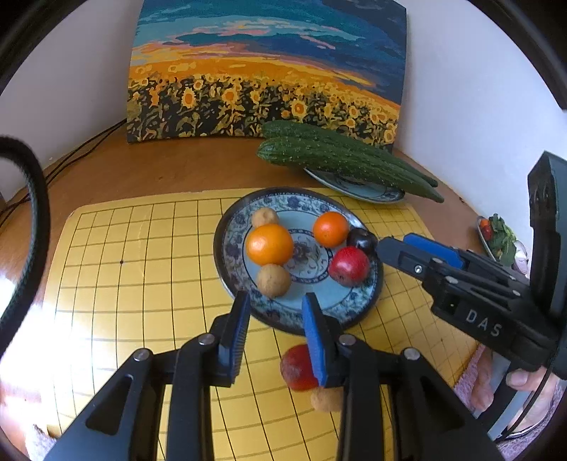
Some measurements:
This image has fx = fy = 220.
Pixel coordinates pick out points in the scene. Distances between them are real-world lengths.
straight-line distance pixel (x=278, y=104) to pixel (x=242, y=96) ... 5.8 cm
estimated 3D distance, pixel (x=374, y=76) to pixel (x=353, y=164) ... 24.1 cm
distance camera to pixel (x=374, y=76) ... 28.5 cm
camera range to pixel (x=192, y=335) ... 13.3 cm
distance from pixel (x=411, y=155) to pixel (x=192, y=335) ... 58.3 cm
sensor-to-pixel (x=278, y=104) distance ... 29.4 cm
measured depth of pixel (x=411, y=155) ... 44.3 cm
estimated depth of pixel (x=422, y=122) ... 37.4 cm
